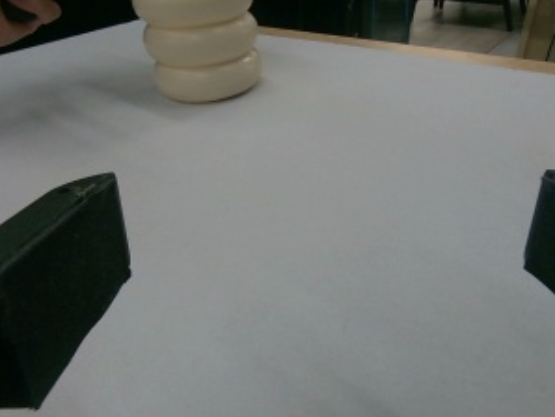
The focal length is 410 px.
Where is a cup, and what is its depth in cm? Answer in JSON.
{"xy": [200, 45], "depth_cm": 33.2}
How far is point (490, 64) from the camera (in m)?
0.431
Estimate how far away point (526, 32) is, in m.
1.364
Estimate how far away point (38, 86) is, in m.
0.438
